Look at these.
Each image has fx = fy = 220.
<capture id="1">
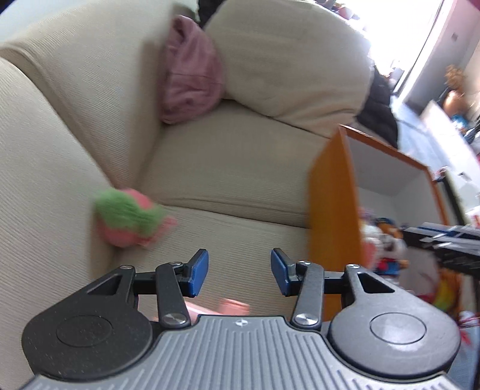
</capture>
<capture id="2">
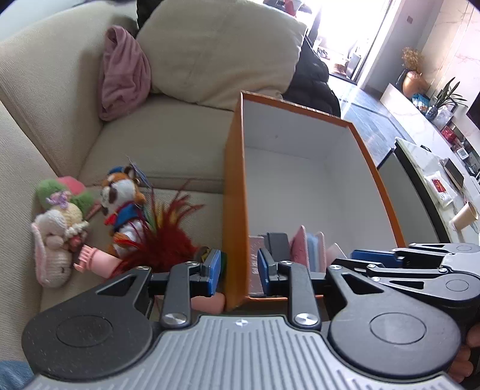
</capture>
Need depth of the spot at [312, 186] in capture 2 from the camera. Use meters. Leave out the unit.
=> 0.41
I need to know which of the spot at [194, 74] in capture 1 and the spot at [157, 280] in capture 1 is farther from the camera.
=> spot at [194, 74] in capture 1
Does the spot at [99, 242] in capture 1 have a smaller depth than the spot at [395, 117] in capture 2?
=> yep
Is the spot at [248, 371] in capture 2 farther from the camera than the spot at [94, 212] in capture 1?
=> nope
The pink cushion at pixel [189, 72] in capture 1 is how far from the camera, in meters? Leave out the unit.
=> 0.39
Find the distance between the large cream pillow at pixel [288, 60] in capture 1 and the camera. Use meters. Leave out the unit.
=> 0.44
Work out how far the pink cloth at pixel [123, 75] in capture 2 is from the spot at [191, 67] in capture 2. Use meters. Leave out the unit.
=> 0.16
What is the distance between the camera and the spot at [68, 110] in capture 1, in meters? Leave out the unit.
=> 0.19
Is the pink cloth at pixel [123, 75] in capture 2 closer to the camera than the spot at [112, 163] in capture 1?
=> nope
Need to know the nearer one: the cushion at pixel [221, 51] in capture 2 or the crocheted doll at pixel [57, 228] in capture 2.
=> crocheted doll
